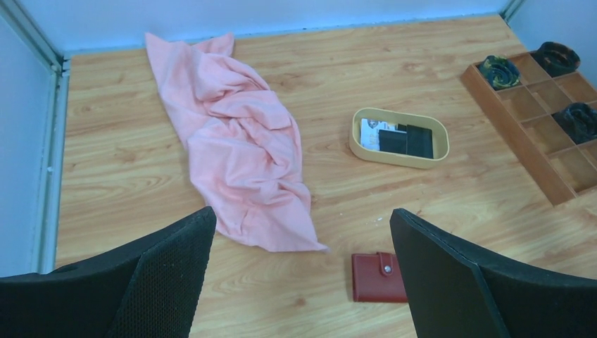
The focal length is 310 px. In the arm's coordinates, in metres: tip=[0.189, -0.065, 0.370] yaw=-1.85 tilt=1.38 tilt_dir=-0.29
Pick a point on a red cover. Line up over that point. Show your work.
Red cover: pixel (378, 285)
Spot straight below the gripper: (281, 297)
Error right in the image ≈ 0.146 m
Error up in the image ≈ 0.019 m
Image right, in the arm's axes = (cos(yaw), sin(yaw)) = (cos(-1.85), sin(-1.85)) = (-0.276, -0.961)
Image up, in the arm's axes = (-sin(yaw), cos(yaw)) = (0.961, -0.276)
Move = error right × image right + error up × image up = 0.146 × (-0.276, -0.961) + 0.019 × (0.961, -0.276) = (-0.022, -0.146) m
New position = tip + move = (0.189, -0.065) + (-0.022, -0.146) = (0.167, -0.211) m
Length of the move = √((-0.022)² + (-0.146)²) = 0.148 m
Lined up before the move (within 0.02 m)? 0.148 ≥ 0.02, so no
